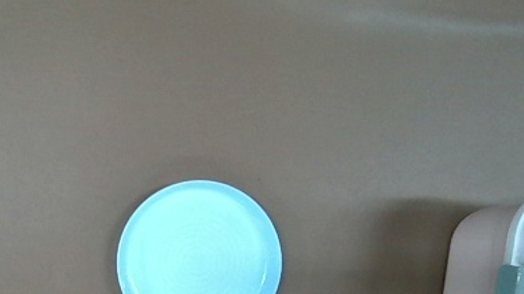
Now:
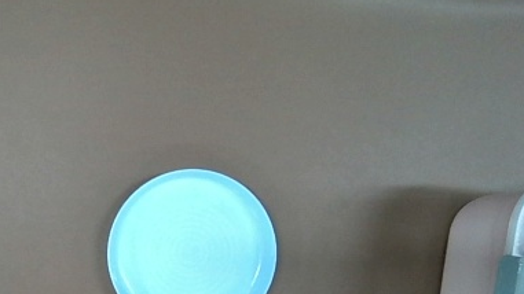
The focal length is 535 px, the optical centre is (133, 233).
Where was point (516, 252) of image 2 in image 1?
[515, 261]
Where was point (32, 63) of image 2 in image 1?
[45, 77]
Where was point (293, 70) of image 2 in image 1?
[298, 85]
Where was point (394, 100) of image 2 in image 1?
[395, 115]
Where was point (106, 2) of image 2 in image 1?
[117, 19]
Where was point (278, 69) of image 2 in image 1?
[283, 84]
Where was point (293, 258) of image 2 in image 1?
[298, 268]
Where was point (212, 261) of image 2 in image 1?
[219, 270]
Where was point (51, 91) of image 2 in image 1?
[64, 104]
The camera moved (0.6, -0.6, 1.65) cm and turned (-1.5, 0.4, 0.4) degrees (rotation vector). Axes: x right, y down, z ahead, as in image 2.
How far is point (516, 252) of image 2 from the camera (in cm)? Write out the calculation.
Same point in image 1: (515, 261)
Lens distortion: small
With the camera's turn undone = (515, 261) rotated by (1.5, -0.4, -0.4) degrees = (509, 244)
Shift in y = 244 - 252 = -8 px, too small to triangulate
Depth by eye ≈ 45.6 cm
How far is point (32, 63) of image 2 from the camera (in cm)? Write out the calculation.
Same point in image 1: (45, 77)
Lens distortion: small
With the camera's turn undone = (45, 77) rotated by (1.5, -0.4, -0.4) degrees = (39, 62)
Shift in x = 39 - 32 = 7 px, too small to triangulate
Depth by eye ≈ 59.4 cm
